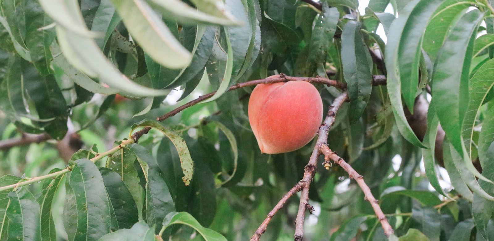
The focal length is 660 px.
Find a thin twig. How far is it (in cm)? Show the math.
Location: (269, 81)
Edges: (156, 118), (383, 75)
Size in the image = sqrt((383 - 156)^2 + (118 - 75)^2) = 231 px
Real size ≈ 22.9 cm
Depth = focal length * real size / size in the image = 660 * 22.9 / 231 = 65.4 cm
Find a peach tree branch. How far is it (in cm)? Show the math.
Location: (360, 183)
Edges: (325, 144), (393, 232)
Size in the image = sqrt((393 - 325)^2 + (232 - 144)^2) = 111 px
Real size ≈ 8.7 cm
Depth = focal length * real size / size in the image = 660 * 8.7 / 111 = 51.7 cm
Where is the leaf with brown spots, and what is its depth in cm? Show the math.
Location: (177, 146)
Edges: (148, 120), (193, 173)
Size in the image = sqrt((193 - 148)^2 + (173 - 120)^2) = 70 px
Real size ≈ 6.4 cm
Depth = focal length * real size / size in the image = 660 * 6.4 / 70 = 60.3 cm
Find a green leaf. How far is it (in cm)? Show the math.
Location: (456, 80)
Edges: (463, 15), (468, 169)
Size in the image = sqrt((468 - 463)^2 + (169 - 15)^2) = 154 px
Real size ≈ 11.7 cm
Depth = focal length * real size / size in the image = 660 * 11.7 / 154 = 50.1 cm
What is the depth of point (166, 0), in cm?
39.9
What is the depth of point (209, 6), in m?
0.427
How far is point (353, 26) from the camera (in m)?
0.661
